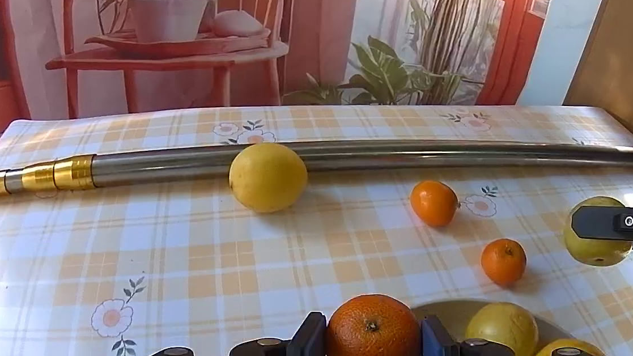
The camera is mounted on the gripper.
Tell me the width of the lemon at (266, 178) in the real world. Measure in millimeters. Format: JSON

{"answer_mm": 57}

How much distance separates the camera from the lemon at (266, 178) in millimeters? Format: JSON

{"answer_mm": 307}

